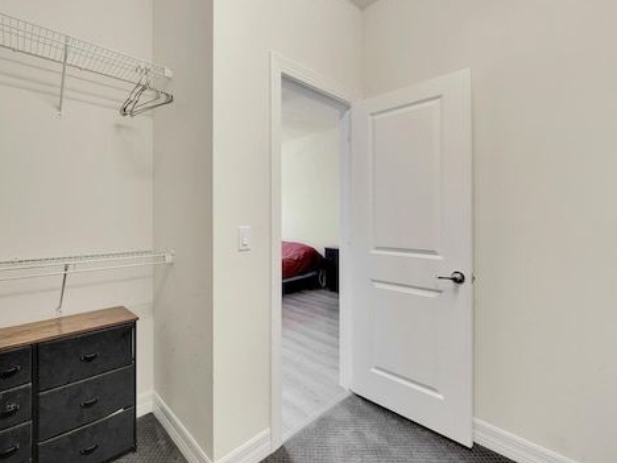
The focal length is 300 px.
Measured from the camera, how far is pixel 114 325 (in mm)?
1448

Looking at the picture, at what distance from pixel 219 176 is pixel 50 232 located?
39.4 inches

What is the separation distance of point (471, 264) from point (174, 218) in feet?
5.49

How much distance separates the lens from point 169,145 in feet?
5.49

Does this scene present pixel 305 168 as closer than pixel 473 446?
No

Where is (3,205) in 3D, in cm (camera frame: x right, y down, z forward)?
(-151, -13, 130)

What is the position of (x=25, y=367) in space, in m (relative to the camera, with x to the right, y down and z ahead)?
(-1.25, 0.60, 1.20)

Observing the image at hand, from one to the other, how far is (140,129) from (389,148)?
1609 mm

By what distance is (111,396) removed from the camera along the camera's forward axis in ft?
4.77

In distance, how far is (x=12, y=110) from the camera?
1.32 m

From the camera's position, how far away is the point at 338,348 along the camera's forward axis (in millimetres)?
3053

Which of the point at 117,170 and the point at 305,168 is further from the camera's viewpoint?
the point at 305,168

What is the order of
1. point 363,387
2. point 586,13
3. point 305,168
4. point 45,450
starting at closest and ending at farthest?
point 45,450 < point 586,13 < point 363,387 < point 305,168

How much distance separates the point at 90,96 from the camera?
1570mm

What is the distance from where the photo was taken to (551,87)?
1.64 meters

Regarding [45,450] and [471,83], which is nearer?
[45,450]

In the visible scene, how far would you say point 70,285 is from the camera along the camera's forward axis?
155cm

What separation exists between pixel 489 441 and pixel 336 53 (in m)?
2.51

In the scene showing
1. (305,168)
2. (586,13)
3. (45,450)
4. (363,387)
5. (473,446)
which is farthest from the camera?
(305,168)

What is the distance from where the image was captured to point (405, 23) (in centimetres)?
206

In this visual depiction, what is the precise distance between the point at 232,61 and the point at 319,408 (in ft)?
7.17

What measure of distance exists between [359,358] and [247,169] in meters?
1.57

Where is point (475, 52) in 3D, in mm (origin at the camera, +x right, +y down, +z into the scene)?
(926, -1027, 1829)
